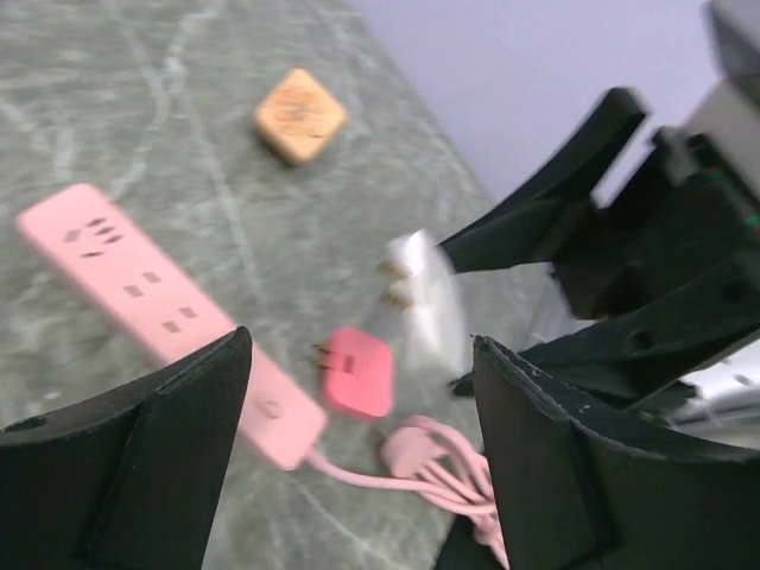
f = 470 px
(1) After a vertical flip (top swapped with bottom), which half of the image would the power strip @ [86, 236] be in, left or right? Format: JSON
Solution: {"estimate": "left"}
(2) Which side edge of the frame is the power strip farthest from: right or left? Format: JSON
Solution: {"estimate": "right"}
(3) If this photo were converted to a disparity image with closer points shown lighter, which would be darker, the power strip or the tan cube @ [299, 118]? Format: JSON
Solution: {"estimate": "the tan cube"}
